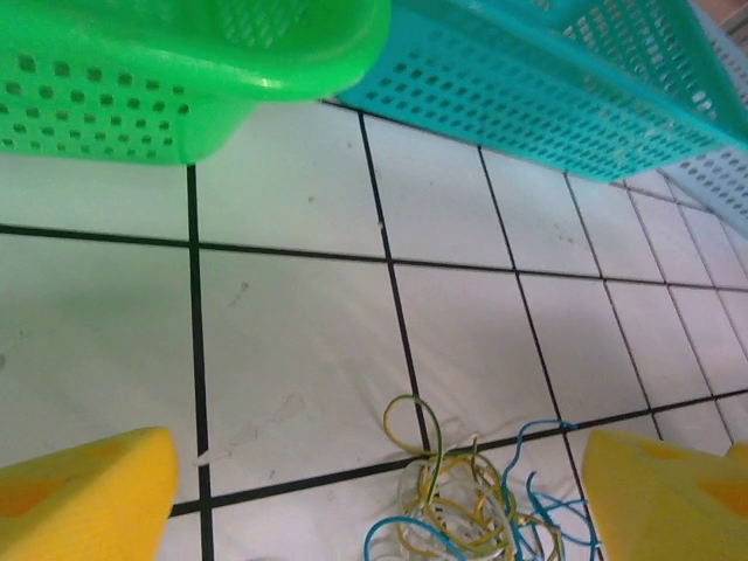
Looking at the image, are the gripper's fingertips to the left or to the right of the green basket at pixel x=118, y=53? -> right
In this view, are the fingertips located to the left of the teal basket at pixel x=601, y=90? (yes/no) -> Yes.
Down or up in the image: which way moves the gripper toward the green basket at pixel x=118, y=53? -> up
Does sliding the teal basket at pixel x=601, y=90 across to the green basket at pixel x=118, y=53 bring it closer to the camera or take it farther from the camera? -> closer
